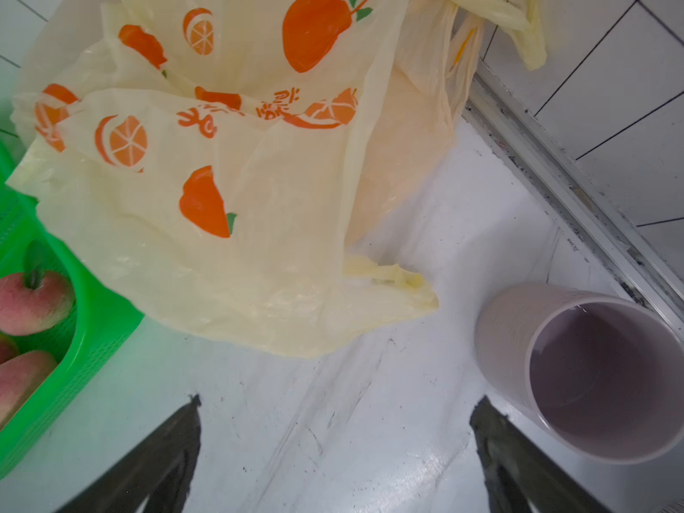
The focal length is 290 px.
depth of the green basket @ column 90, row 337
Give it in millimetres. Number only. 239
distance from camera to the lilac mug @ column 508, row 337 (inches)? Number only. 7.8
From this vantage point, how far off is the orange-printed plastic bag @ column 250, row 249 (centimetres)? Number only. 17.1
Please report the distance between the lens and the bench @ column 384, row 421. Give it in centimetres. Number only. 27.2
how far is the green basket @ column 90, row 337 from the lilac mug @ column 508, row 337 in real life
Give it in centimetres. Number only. 33.0
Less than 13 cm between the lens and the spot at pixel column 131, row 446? no
